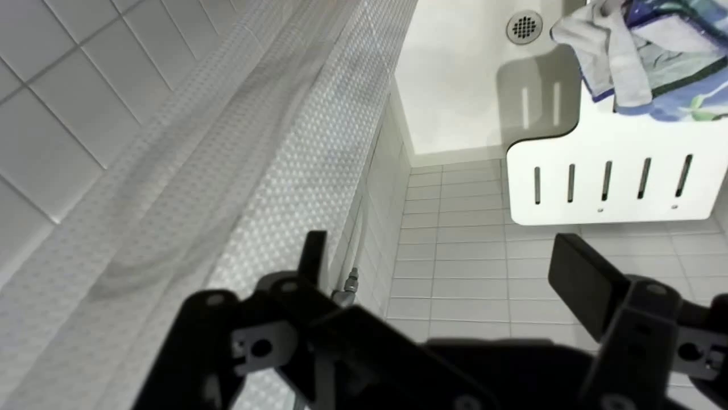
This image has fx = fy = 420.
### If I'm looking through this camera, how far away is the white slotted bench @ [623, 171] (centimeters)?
85.4 centimeters.

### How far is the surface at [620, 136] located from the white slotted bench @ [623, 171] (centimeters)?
8.7 centimeters.

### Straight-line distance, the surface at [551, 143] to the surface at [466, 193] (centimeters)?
28.6 centimeters.

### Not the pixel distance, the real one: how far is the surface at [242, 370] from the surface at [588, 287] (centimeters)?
11.0 centimeters.

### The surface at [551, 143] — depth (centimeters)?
84.5 centimeters.

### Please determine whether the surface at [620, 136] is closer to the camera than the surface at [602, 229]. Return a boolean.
True

